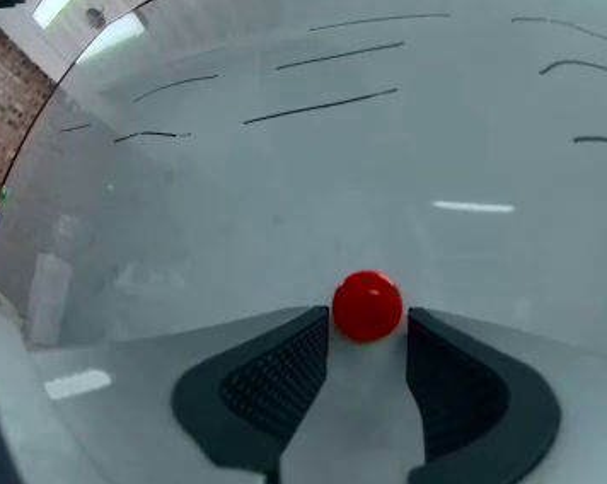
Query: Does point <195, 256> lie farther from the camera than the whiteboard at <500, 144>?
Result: Yes
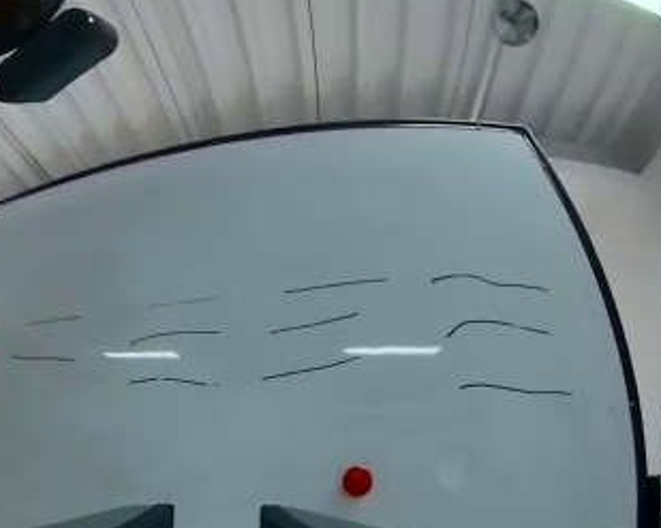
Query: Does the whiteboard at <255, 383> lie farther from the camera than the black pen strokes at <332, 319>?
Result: No
